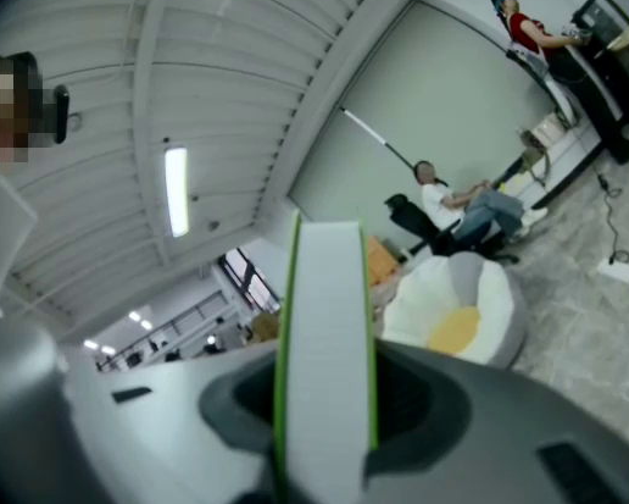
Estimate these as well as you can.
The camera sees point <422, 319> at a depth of 101.4 cm.
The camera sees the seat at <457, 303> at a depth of 90.3 cm.
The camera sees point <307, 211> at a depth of 299.9 cm.
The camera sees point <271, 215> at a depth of 334.3 cm.
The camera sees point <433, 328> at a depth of 95.4 cm.
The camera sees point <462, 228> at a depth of 114.9 cm.
